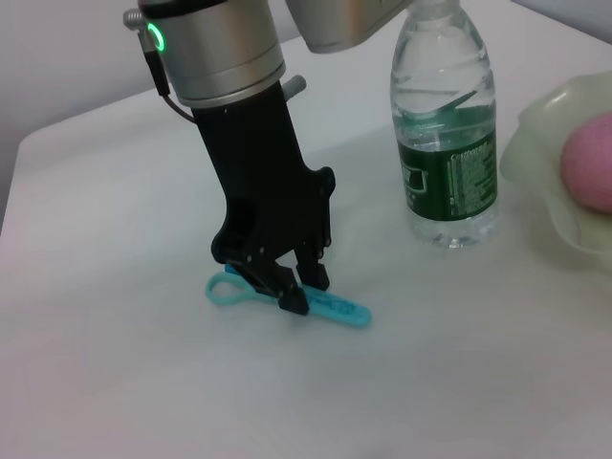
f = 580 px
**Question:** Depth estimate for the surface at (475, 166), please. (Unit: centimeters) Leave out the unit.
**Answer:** 34.3

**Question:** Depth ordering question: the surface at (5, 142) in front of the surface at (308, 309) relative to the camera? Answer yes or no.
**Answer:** No

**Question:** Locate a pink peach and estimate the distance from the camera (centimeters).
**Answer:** (593, 163), 35.4 cm

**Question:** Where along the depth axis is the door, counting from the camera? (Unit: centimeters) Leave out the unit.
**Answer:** Not in this picture

